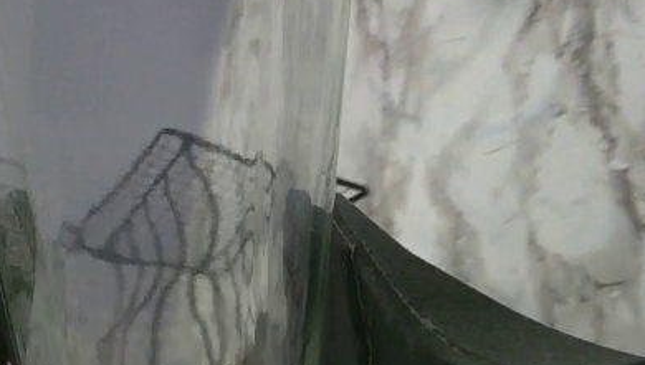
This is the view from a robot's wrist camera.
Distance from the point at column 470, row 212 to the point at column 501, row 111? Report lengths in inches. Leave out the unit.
2.2
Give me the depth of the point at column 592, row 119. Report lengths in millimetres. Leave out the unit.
348
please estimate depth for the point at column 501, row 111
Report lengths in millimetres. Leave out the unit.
393
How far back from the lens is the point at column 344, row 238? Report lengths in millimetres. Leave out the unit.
116
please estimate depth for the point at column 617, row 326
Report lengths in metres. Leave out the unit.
0.316
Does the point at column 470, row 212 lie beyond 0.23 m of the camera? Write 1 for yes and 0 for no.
1
